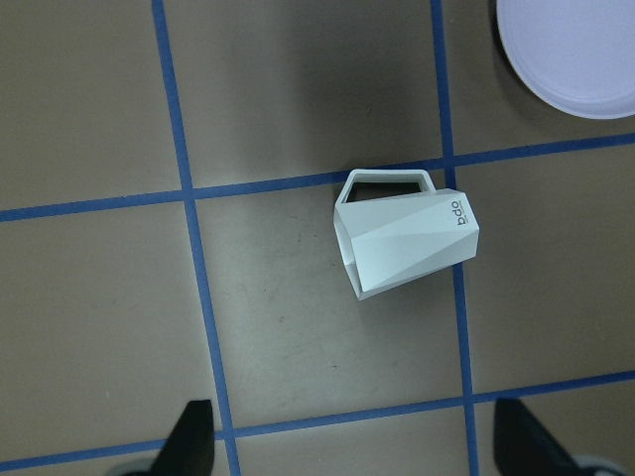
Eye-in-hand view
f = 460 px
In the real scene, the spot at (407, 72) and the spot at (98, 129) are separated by 277 millimetres, point to point.
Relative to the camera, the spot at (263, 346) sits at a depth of 442 millimetres.
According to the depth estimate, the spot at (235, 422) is 453 millimetres from the camera.
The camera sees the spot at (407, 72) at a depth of 409 millimetres.
